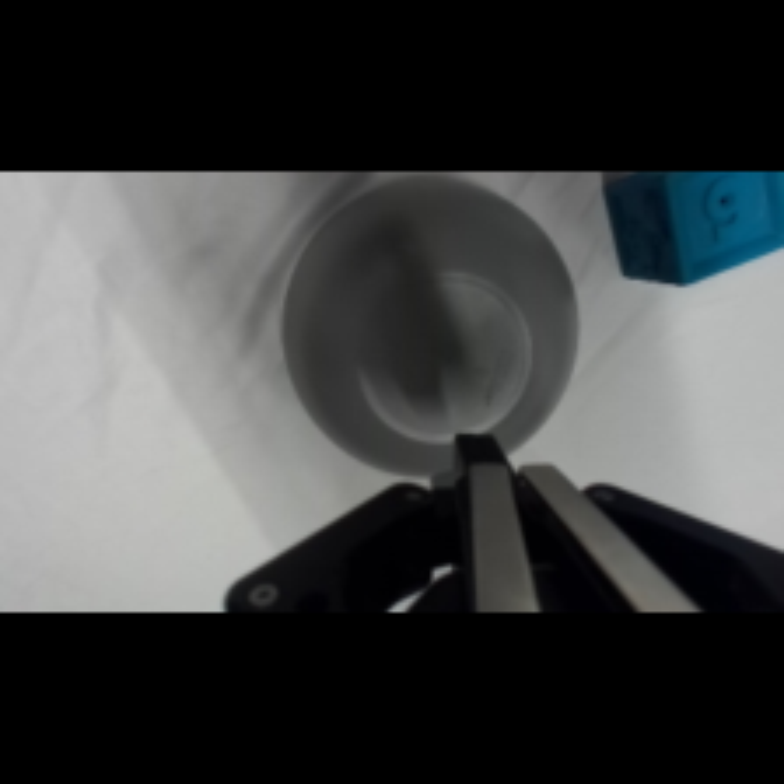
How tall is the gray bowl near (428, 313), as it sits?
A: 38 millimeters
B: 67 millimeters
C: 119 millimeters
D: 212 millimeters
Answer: B
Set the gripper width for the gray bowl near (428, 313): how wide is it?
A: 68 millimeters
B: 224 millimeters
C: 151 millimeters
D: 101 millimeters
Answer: C
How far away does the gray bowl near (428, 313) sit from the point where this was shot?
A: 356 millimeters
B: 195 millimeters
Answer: B
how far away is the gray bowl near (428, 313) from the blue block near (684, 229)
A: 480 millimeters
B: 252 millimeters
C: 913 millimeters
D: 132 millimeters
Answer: D
